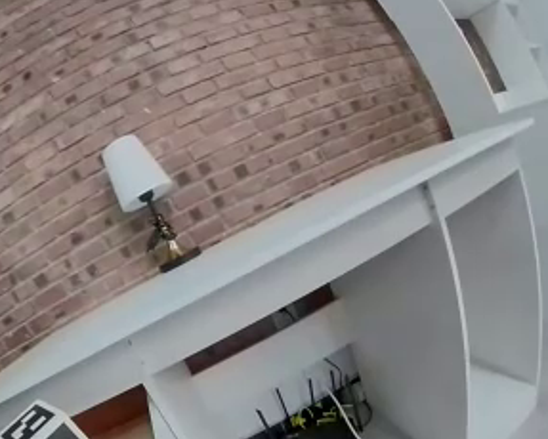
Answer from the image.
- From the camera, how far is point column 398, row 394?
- 0.779m
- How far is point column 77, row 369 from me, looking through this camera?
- 0.270m
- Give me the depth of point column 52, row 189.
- 0.750m
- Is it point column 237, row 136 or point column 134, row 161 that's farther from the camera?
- point column 237, row 136
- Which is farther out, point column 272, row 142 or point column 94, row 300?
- point column 272, row 142
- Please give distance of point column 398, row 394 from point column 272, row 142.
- 0.884m
